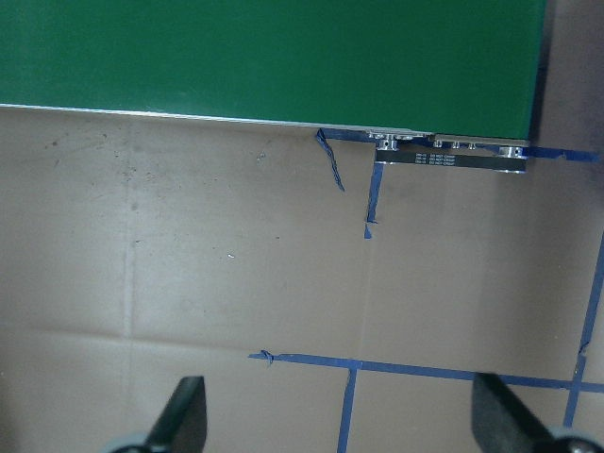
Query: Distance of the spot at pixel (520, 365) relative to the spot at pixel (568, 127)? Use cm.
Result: roughly 24.9 cm
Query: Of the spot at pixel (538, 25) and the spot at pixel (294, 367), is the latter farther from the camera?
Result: yes
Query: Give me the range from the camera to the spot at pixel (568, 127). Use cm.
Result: roughly 42.6 cm
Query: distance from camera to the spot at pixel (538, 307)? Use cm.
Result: roughly 45.5 cm
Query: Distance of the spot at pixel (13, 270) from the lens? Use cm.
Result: roughly 46.9 cm
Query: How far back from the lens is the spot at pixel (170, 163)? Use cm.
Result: roughly 44.6 cm
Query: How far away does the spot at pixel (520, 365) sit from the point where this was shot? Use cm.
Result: roughly 46.5 cm
